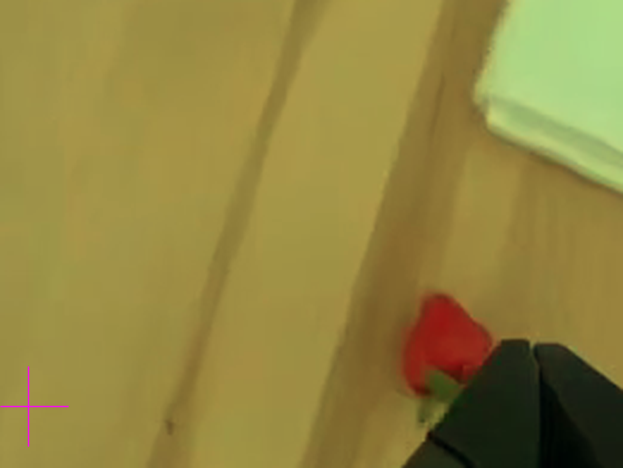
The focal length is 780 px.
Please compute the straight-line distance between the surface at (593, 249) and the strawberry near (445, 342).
Estimated: 7.6 cm.
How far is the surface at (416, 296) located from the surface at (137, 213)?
Straight line: 9.5 cm.
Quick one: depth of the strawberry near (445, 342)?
I'd say 24.4 cm.
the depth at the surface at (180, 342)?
I'd say 26.1 cm.
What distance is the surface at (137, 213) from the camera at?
Somewhere near 26.1 cm.
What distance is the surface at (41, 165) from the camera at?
I'd estimate 25.9 cm.
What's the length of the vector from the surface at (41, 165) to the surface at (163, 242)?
About 4.2 cm.
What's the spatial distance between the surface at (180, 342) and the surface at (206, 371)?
approx 1.3 cm
